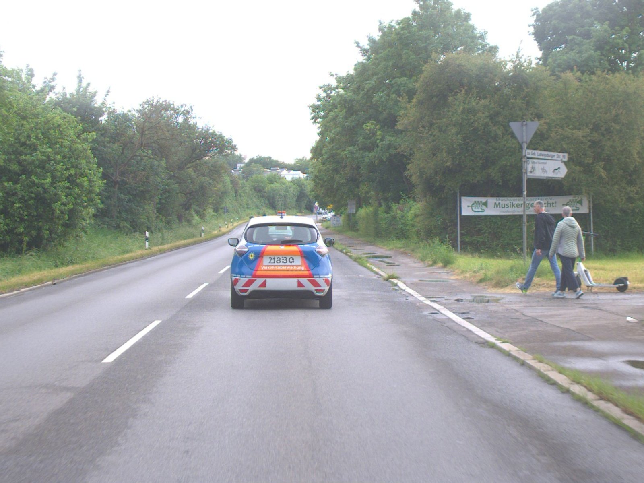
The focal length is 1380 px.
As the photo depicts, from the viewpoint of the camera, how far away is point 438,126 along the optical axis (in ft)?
180

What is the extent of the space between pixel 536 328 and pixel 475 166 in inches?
1309

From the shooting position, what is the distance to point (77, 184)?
47.8 meters

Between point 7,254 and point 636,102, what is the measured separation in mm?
23480

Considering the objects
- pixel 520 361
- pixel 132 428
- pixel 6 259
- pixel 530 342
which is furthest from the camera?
pixel 6 259

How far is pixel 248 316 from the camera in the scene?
21359mm

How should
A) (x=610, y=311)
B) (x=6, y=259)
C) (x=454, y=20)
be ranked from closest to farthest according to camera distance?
(x=610, y=311) < (x=6, y=259) < (x=454, y=20)

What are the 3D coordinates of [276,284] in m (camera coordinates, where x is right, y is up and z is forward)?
(-0.71, -0.67, 21.61)

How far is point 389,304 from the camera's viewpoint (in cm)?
2409

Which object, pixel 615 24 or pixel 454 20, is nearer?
pixel 615 24

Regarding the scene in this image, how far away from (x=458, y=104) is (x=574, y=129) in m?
4.47

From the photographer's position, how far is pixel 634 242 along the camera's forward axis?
173ft

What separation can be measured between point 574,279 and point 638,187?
87.9ft

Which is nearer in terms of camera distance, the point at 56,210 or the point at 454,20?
the point at 56,210

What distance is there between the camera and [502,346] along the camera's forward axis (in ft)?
53.3

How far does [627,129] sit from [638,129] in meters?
0.47

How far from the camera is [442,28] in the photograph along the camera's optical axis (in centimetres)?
7711

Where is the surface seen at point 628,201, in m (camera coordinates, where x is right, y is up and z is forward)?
(11.57, 1.50, 52.17)

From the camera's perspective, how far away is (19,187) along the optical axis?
4722cm

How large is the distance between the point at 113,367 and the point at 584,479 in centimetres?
665

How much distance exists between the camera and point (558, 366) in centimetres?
1356

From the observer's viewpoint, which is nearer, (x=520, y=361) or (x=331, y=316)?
(x=520, y=361)

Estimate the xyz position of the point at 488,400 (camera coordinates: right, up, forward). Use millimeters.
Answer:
(1386, -1313, 11516)
